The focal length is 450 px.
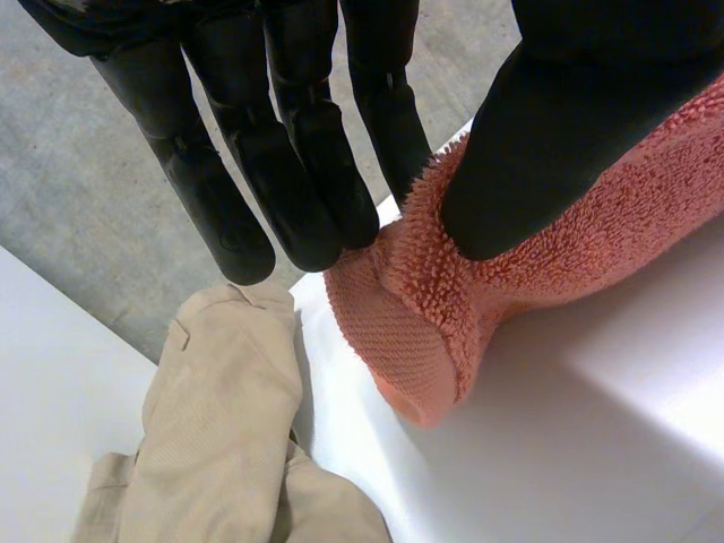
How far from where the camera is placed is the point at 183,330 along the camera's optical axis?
15.12 inches

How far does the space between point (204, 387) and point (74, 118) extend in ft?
1.388

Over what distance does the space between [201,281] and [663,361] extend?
56.2 centimetres

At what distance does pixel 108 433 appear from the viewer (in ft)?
1.460

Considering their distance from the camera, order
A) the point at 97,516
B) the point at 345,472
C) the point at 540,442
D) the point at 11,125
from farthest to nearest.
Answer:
the point at 11,125
the point at 97,516
the point at 345,472
the point at 540,442

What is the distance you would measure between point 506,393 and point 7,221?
24.45 inches

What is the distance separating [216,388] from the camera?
0.993 feet

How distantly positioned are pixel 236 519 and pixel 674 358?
0.677 feet

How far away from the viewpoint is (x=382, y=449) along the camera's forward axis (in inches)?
9.61

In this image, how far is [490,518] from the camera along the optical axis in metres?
0.172

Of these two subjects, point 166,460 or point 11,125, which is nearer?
point 166,460

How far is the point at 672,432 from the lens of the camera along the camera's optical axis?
0.151m

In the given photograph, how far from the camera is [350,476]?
0.245 meters

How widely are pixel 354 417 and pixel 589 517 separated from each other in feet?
0.518

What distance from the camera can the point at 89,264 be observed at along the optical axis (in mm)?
579

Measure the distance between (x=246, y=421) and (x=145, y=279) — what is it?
40.5 centimetres

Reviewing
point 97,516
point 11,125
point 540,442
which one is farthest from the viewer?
point 11,125

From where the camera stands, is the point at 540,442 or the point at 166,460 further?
the point at 166,460

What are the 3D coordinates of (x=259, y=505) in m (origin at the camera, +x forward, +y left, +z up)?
(0.219, 0.051, -0.114)

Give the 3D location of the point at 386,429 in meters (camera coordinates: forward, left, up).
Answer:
(0.255, -0.013, -0.089)

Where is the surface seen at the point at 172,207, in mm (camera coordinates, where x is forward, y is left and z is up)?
(583, 251, 89)

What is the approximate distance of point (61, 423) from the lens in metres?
0.411
